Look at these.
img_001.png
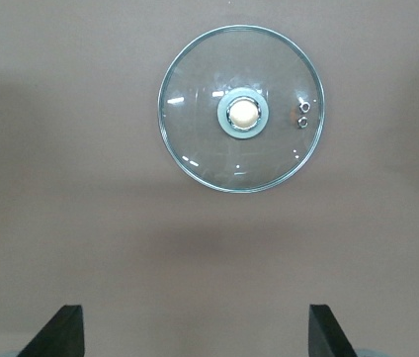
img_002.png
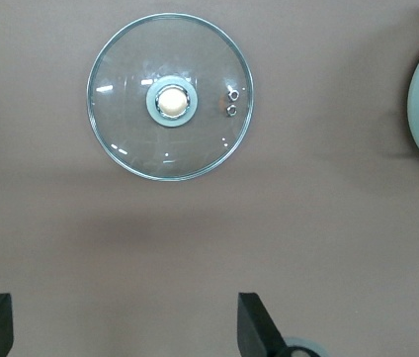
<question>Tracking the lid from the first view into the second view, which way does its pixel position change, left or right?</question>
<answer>Left.</answer>
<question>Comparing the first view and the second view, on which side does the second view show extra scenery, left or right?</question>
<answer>Right.</answer>
